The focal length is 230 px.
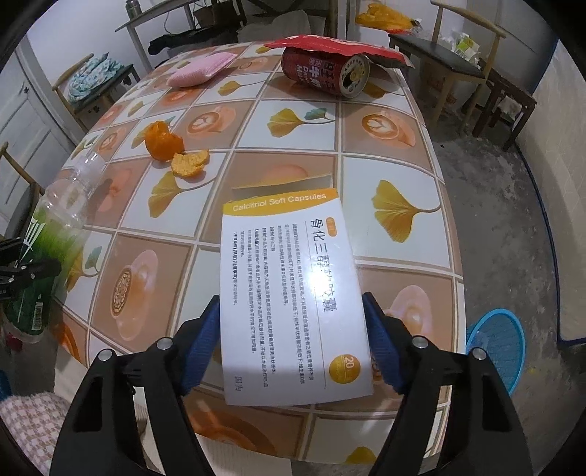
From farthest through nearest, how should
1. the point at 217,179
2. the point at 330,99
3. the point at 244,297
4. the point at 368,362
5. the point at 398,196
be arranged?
the point at 330,99 → the point at 217,179 → the point at 398,196 → the point at 244,297 → the point at 368,362

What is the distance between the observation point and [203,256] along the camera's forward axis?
0.493 ft

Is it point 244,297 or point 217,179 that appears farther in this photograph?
point 217,179

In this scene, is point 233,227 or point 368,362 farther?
point 233,227

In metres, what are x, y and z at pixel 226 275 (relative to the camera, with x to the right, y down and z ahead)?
(-0.034, 0.018, 0.116)

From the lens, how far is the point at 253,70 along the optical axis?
0.283 m

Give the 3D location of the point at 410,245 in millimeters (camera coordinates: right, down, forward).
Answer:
(83, 3, 141)

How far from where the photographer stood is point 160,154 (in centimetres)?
18.8

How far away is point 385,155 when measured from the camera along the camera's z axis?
178mm

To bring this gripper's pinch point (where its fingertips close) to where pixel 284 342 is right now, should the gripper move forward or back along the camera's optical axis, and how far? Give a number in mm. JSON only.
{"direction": "back", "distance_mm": 31}

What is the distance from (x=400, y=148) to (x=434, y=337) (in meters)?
0.163

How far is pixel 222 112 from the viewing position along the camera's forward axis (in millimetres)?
227

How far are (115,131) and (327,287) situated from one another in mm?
400

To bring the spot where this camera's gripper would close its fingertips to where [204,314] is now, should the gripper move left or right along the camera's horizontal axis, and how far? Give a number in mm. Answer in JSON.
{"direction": "left", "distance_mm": 42}

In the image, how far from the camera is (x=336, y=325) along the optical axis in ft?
0.326

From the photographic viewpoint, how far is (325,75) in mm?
190

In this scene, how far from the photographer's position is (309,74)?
0.663 ft

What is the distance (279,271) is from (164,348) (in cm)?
6.7

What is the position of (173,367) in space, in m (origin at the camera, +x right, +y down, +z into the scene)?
(-0.043, 0.046, 0.065)

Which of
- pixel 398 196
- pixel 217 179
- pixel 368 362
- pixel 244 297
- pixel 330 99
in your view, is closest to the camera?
pixel 368 362

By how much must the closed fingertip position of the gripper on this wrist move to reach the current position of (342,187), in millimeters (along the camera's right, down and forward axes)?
(39, -78, 36)

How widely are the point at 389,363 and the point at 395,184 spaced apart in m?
0.138

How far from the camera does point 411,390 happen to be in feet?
0.167

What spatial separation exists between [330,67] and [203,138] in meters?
0.152

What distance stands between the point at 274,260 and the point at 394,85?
0.310m

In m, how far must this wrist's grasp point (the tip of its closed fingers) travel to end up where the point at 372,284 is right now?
0.051

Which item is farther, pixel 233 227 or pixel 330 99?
pixel 330 99
